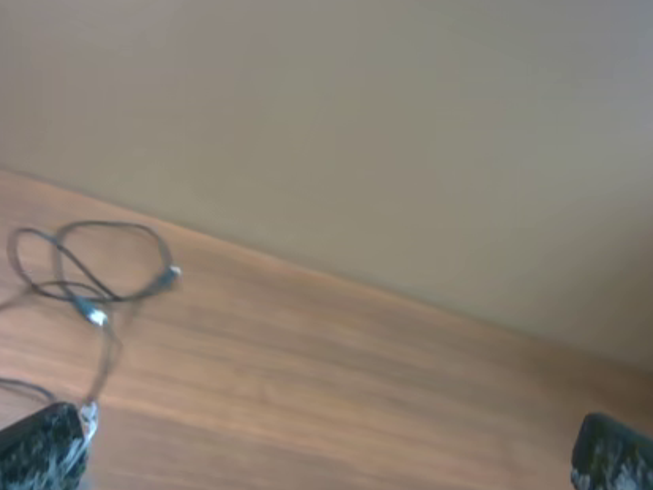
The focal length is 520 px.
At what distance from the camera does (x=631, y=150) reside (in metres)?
0.800

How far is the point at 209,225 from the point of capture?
2.774ft

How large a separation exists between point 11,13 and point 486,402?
0.843 metres

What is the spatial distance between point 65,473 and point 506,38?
2.514ft

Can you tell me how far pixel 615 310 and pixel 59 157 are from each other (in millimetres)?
1004

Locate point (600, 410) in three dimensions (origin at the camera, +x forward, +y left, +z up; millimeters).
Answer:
(837, -456, -276)

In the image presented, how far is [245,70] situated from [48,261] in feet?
1.195

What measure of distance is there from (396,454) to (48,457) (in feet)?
1.837

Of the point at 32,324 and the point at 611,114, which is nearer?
the point at 32,324

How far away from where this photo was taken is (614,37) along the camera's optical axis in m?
0.715

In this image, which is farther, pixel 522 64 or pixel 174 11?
pixel 522 64

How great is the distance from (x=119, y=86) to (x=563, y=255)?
2.523 feet

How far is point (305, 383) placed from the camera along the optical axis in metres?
0.632

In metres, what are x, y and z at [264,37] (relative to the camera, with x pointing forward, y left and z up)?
(0.705, 0.084, 0.284)

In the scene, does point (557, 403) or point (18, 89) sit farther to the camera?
point (557, 403)

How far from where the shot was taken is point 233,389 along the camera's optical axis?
581 mm

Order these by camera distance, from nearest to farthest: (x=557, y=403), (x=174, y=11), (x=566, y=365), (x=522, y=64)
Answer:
(x=174, y=11)
(x=522, y=64)
(x=557, y=403)
(x=566, y=365)

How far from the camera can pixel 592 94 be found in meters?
0.754

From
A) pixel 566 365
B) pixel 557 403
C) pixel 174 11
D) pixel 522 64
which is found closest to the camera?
pixel 174 11

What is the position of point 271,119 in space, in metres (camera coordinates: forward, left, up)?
(0.762, 0.082, 0.185)

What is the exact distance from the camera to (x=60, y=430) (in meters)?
0.088

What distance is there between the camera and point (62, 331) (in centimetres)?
56.0

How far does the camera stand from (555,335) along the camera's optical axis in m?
0.984
